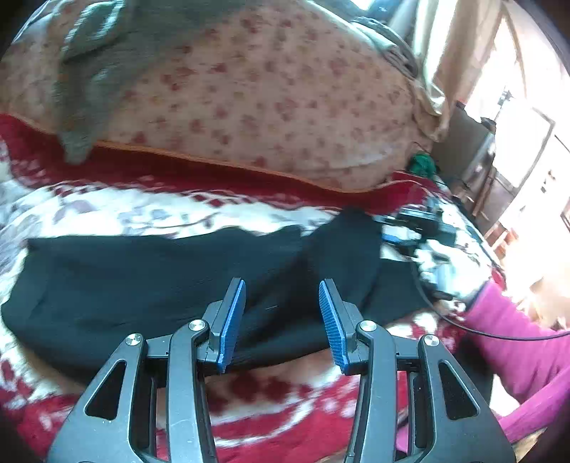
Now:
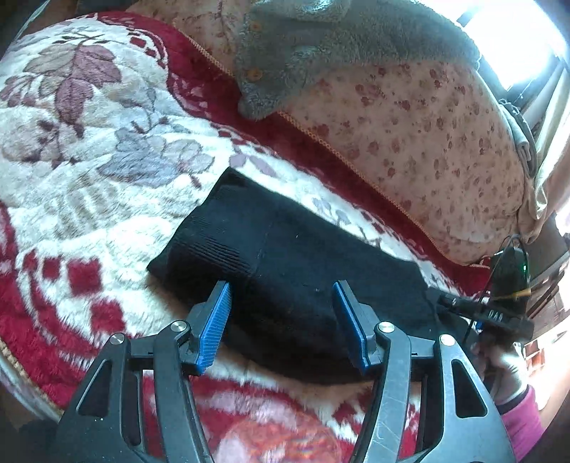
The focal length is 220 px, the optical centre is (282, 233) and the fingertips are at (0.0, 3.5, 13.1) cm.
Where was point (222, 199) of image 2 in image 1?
[27, 269]
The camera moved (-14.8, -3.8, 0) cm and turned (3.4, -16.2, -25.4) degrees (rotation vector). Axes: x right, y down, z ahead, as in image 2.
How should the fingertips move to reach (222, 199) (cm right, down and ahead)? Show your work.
Match in image 1: (27, 269)
Lens distortion: too large to triangulate
Estimated depth ≈ 15.3 cm
Right of the camera ≈ -4.3 cm
Down from the camera ≈ -2.5 cm
Offset = (right, down, depth) − fingertips = (-4.3, -2.5, 15.3) − (0.0, 3.5, 13.1) = (-4.3, -6.0, 2.2) cm
Between the fingers? no
